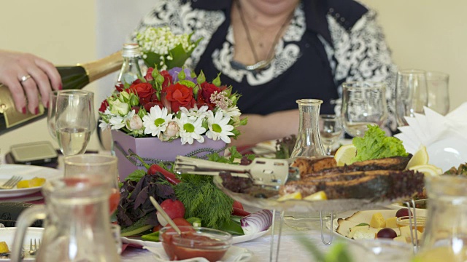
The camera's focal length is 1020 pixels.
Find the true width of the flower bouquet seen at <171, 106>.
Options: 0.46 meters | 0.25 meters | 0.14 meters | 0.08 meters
0.25 meters
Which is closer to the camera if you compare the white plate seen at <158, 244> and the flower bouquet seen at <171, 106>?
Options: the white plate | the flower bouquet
the white plate
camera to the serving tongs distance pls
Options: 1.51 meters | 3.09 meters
1.51 meters
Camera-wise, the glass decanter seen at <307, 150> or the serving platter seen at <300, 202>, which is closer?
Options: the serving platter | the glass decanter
the serving platter
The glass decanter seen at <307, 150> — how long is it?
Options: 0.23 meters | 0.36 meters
0.23 meters
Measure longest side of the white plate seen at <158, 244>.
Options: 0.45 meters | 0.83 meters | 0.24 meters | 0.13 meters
0.24 meters
